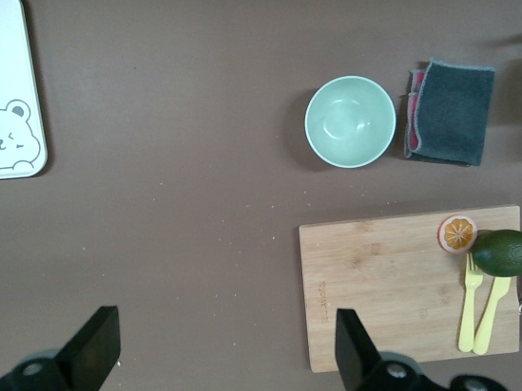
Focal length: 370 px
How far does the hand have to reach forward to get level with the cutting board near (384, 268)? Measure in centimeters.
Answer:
That'd be 38 cm.
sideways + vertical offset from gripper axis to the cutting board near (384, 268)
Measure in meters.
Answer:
Move 0.21 m right and 0.11 m down.
